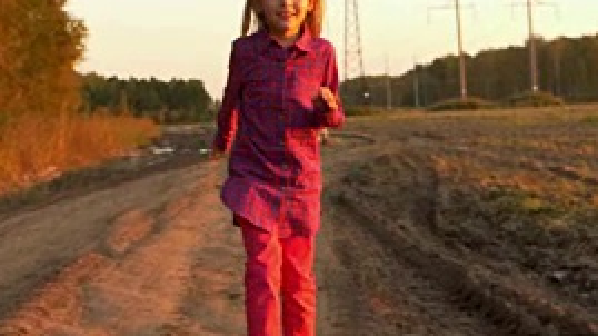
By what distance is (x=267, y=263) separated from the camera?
4.03m

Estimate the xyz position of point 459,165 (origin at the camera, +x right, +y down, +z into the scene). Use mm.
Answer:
(2846, -70, 17760)

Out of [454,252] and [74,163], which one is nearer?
[454,252]

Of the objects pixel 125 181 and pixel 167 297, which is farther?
pixel 125 181

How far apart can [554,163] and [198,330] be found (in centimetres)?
1146

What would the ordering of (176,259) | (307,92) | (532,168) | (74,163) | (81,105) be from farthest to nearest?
(81,105) → (74,163) → (532,168) → (176,259) → (307,92)

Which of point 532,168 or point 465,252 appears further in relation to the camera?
point 532,168

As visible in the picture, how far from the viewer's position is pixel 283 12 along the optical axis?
403cm

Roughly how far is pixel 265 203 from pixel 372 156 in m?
19.2

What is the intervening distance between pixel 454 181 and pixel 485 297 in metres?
8.14

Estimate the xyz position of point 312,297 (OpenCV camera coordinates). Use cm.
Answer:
(5, 56, 429)

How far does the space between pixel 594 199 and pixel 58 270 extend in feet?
20.0

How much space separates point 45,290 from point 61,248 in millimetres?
2682

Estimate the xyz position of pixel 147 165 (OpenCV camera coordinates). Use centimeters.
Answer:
(-436, -5, 2705)

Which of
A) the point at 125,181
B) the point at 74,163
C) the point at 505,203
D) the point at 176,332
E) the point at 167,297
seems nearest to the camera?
the point at 176,332

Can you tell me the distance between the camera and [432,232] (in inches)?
420

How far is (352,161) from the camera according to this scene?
2260cm

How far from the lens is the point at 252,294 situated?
4027 millimetres

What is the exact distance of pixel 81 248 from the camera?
9.40 metres

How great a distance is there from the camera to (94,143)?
3268 cm

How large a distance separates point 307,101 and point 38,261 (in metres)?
5.34

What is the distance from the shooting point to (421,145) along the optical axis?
26059 millimetres

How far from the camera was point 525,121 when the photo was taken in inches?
1581
